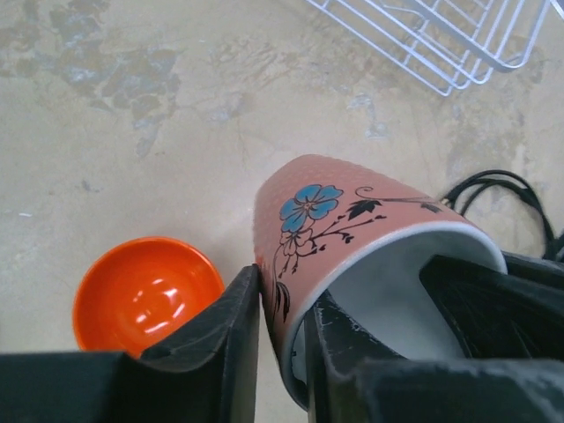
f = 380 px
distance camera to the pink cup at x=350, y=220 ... 11.3 cm
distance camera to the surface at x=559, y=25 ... 51.0 cm
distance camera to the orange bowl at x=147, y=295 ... 32.6 cm
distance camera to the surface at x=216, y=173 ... 38.0 cm
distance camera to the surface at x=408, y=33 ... 45.1 cm
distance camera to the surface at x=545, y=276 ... 11.8 cm
